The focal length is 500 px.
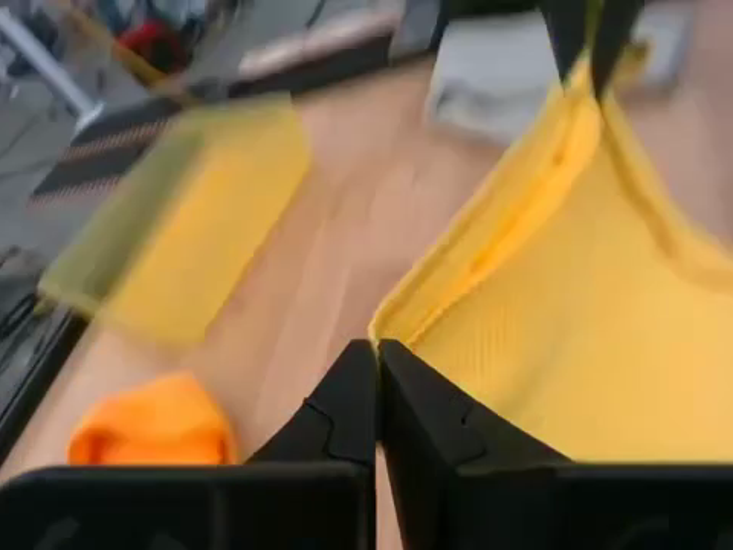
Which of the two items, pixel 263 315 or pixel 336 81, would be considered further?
pixel 336 81

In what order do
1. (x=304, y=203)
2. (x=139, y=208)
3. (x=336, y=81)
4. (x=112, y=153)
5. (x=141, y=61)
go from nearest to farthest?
(x=304, y=203)
(x=139, y=208)
(x=336, y=81)
(x=112, y=153)
(x=141, y=61)

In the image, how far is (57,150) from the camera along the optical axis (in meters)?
3.89

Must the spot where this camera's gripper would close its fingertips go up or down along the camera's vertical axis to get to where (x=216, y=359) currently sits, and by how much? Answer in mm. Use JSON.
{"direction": "down", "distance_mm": 48}

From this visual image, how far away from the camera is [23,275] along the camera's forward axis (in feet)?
8.88

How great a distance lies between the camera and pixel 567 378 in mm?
245

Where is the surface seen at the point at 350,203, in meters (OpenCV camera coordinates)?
(-0.016, -0.063, 0.444)

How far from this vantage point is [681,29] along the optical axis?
0.39 meters

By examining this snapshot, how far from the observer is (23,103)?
4.10 meters

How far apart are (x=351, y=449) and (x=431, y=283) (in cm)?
11.0

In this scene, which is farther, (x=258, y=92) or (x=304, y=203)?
(x=258, y=92)

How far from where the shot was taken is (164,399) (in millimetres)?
330

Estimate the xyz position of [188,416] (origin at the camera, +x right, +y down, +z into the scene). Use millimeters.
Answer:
(-119, 94, 320)

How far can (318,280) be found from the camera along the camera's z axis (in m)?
0.40

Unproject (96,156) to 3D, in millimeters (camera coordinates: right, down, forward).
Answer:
(-1920, -842, 3377)

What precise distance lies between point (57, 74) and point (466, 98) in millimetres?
4598

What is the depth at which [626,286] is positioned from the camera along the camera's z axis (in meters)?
0.26

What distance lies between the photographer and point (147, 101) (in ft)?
12.02

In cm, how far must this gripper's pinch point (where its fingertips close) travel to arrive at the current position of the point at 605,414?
16.8

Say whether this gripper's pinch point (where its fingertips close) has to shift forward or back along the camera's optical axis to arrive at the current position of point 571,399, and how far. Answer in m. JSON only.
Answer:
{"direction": "forward", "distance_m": 0.129}

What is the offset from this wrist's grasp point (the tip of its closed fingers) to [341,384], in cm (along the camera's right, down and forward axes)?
(-0.6, -0.2, -2.8)

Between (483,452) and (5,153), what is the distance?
18.018 ft

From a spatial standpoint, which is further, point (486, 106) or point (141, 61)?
point (141, 61)

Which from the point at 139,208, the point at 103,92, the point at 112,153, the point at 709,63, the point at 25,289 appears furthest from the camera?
the point at 103,92

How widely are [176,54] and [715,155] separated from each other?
417.0cm

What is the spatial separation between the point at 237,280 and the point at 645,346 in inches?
12.54

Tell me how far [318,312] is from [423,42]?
33.2cm
